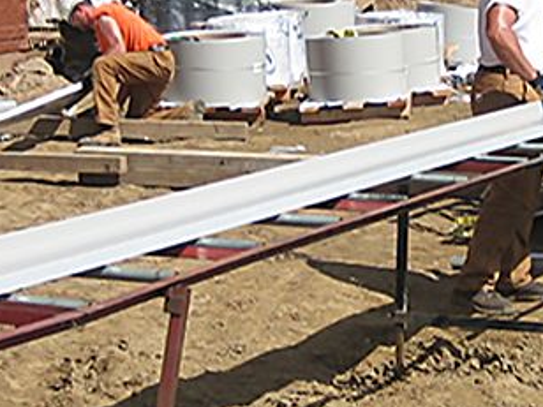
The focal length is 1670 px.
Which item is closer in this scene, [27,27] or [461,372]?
[461,372]

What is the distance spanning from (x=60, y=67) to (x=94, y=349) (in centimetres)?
733

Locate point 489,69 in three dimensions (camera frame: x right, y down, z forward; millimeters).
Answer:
(1060, -654, 8169)

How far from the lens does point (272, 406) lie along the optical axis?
22.3 feet

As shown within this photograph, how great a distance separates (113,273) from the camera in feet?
16.8

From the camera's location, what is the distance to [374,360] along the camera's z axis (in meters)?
7.52

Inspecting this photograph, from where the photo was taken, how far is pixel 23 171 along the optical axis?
37.3ft

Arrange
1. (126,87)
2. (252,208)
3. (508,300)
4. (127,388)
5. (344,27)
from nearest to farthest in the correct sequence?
(252,208)
(127,388)
(508,300)
(126,87)
(344,27)

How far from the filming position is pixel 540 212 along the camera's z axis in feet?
34.1

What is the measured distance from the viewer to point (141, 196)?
10.6 meters

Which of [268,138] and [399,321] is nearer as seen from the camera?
[399,321]

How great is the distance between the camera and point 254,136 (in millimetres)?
13496

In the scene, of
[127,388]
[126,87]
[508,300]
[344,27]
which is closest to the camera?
[127,388]

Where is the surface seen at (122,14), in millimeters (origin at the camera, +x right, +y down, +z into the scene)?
(-1185, -1500, 13193)

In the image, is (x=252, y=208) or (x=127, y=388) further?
(x=127, y=388)

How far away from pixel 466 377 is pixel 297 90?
8482 mm

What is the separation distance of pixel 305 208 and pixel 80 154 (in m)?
5.01

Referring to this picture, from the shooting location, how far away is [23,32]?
608 inches

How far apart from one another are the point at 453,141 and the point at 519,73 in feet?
2.86

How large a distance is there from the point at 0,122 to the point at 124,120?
174 cm

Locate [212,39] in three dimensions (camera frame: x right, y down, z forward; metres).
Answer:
(-0.50, -1.39, 14.11)

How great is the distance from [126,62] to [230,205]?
7163 mm

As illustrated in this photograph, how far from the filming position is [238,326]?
312 inches
